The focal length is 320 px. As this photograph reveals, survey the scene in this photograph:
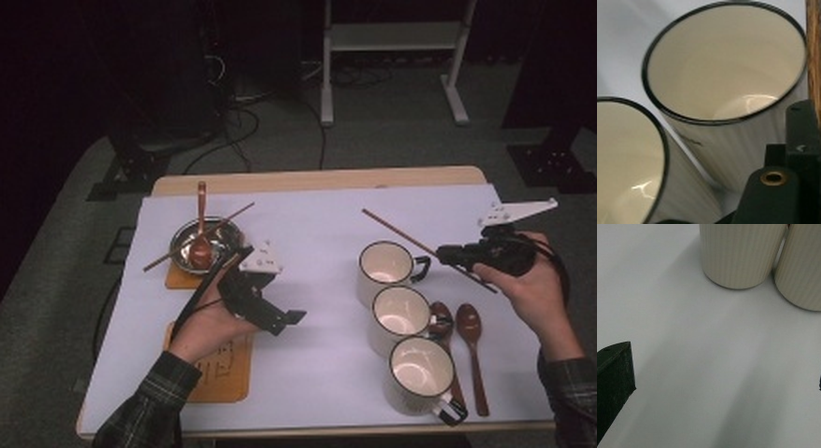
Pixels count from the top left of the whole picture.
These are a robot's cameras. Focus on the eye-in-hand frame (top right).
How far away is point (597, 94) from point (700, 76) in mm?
136

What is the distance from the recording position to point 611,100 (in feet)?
0.571

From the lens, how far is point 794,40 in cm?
17.5

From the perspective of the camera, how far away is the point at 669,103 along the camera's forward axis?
18.9 cm

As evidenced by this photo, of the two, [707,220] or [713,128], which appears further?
[707,220]

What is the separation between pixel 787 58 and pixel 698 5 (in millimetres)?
191

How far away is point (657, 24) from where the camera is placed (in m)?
0.360

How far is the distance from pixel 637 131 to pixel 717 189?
78 mm

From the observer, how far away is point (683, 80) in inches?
8.29

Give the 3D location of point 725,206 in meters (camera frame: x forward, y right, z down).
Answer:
(0.226, 0.012, 0.065)

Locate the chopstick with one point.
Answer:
[814, 36]

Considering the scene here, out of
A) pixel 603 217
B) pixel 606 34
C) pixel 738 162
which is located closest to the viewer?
pixel 738 162

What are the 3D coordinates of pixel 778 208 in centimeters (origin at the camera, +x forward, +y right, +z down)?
(5.9, 1.3, 1.8)

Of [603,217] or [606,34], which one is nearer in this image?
[603,217]

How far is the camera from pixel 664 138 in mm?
153

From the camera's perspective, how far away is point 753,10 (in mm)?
189

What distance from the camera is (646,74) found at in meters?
0.178

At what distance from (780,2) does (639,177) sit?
0.222m
